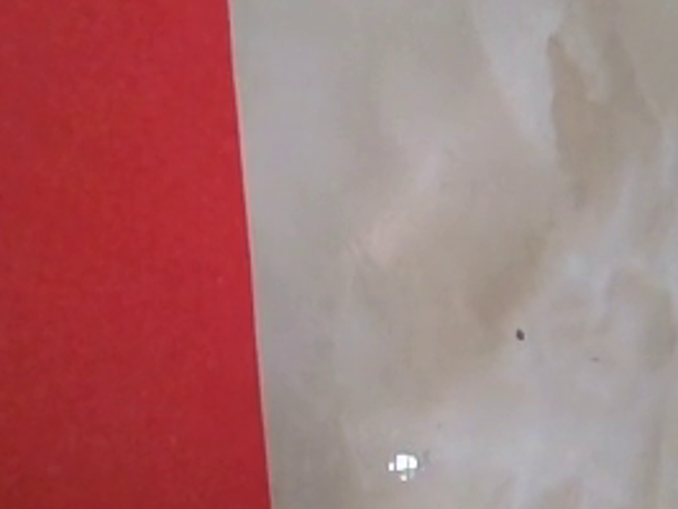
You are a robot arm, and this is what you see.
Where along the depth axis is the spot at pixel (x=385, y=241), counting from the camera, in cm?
Approximately 9.8 cm
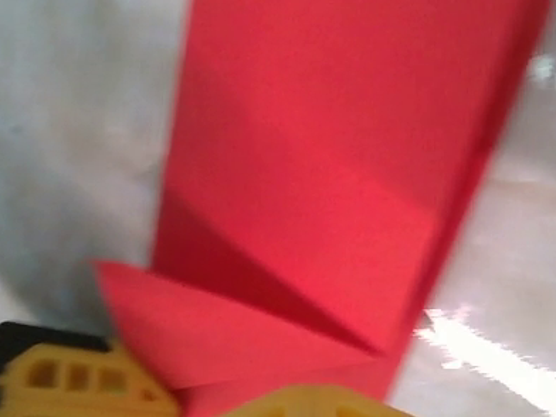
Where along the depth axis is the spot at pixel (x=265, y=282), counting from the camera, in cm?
Approximately 16.9 cm
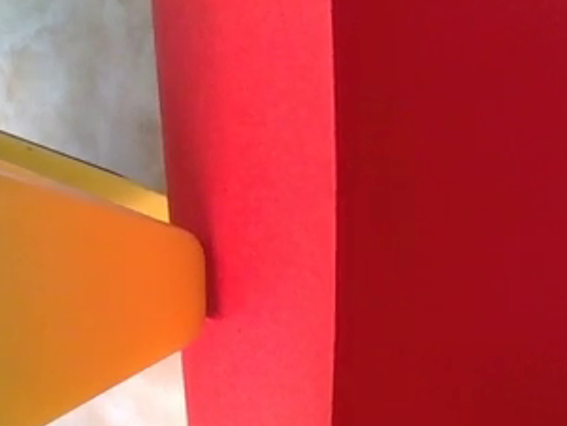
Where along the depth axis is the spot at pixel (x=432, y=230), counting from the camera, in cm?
Approximately 11.9 cm
